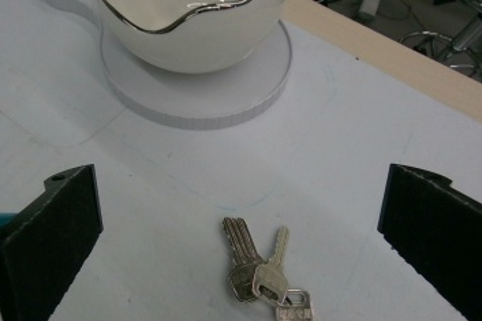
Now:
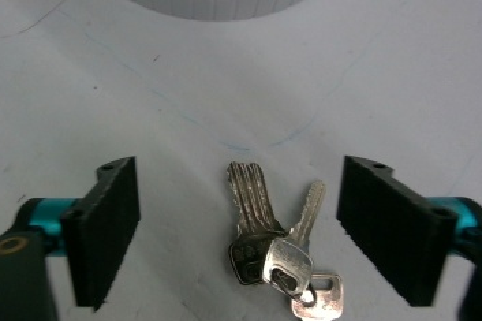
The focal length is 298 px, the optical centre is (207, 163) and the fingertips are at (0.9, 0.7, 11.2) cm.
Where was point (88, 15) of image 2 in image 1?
[123, 131]
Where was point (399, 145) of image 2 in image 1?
[334, 199]
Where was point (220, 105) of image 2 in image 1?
[214, 182]
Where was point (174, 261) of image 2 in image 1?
[190, 290]
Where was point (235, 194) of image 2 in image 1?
[229, 239]
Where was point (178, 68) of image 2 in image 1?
[184, 160]
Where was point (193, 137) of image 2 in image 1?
[197, 203]
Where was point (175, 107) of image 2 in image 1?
[184, 185]
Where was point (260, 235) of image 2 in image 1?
[249, 265]
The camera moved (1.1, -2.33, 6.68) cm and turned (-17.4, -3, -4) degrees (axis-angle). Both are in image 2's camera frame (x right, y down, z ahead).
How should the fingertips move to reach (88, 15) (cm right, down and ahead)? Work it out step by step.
Match in image 1: (123, 131)
Lens distortion: small
With the camera's turn undone = (123, 131) rotated by (17.4, 3, 4) degrees = (139, 29)
Shift in x = 139 - 88 = 51 px
Pixels from centre = 139 - 207 = -68 px
Depth = (focal length * move right - pixels from centre * move ahead) / shift = (298 * 1.1 - (-68) * 6.68) / 51 = (327.8 - (-454.24)) / 51 = 782.04 / 51 = 15.3 cm
Right of the camera = (x - centre x) * depth / focal length = (88 - 207) * 15.3 / 298 = -6.1 cm
Down from the camera = (y - centre y) * depth / focal length = (15 - 163) * 15.3 / 298 = -7.6 cm
Offset = (right, down, depth) - fingertips = (-6.1, -7.6, 15.3) - (0.9, 0.7, 11.2) = (-7.0, -8.3, 4.1) cm
Would closing now pinch that exact spot? no
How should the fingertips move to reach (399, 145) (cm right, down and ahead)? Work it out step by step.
Match in image 1: (334, 199)
Lens distortion: small
With the camera's turn undone = (334, 199) rotated by (17.4, 3, 4) degrees = (354, 117)
Shift in x = 354 - 399 = -45 px
Pixels from centre = 354 - 207 = 147 px
Depth = (focal length * move right - pixels from centre * move ahead) / shift = (298 * 1.1 - 147 * 6.68) / (-45) = (327.8 - 981.96) / (-45) = -654.16 / (-45) = 14.5 cm
Right of the camera ≈ 9.5 cm
Down from the camera ≈ -0.9 cm
Offset = (right, down, depth) - fingertips = (9.5, -0.9, 14.5) - (0.9, 0.7, 11.2) = (8.6, -1.6, 3.3) cm
Would closing now pinch that exact spot? no
